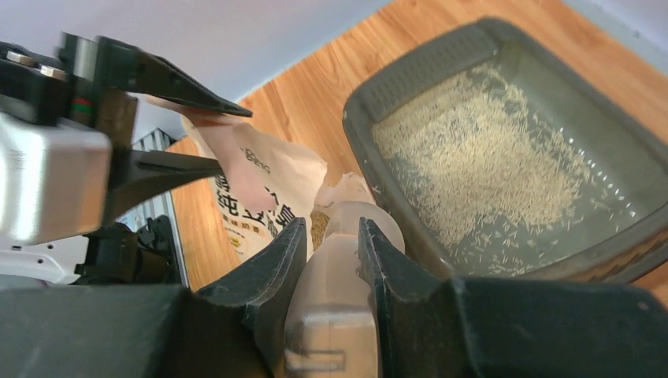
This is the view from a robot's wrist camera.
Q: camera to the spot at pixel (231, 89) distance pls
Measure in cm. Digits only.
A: 70.4
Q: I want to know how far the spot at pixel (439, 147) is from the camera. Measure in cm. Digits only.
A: 47.1
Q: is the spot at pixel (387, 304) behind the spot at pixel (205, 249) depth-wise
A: No.
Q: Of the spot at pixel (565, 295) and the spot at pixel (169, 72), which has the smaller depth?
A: spot at pixel (565, 295)
